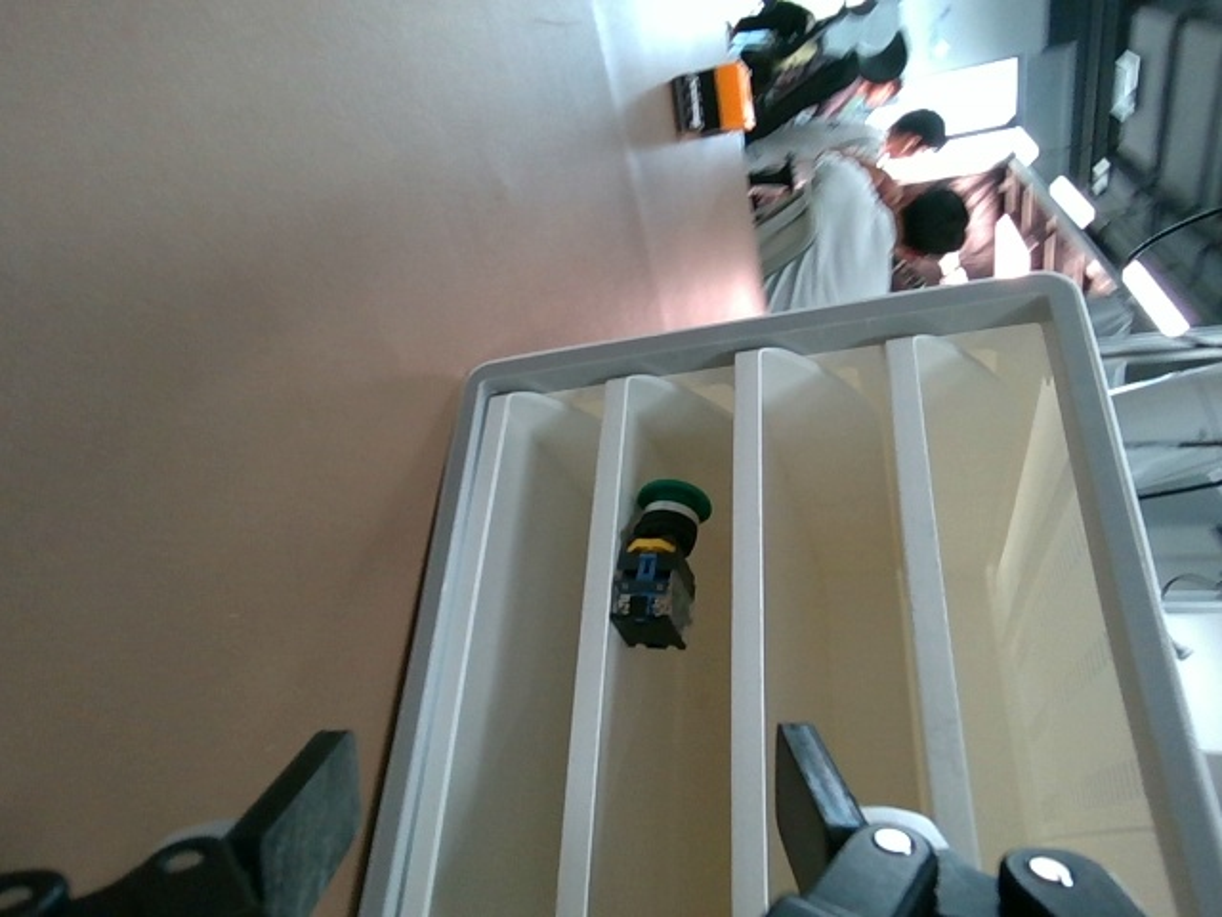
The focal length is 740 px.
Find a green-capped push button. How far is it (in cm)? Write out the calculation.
Position in the image: (659, 562)
Opposite edges: (643, 645), (674, 480)
Size in pixels = √((674 − 643)² + (645 − 480)²) = 168 px
Physical size ≈ 8.3 cm
Distance from the camera = focal length × physical size / size in pixels = 740 × 8.3 / 168 = 36.6 cm
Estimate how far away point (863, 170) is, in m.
1.990
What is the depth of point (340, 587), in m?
0.295
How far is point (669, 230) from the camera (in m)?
0.822
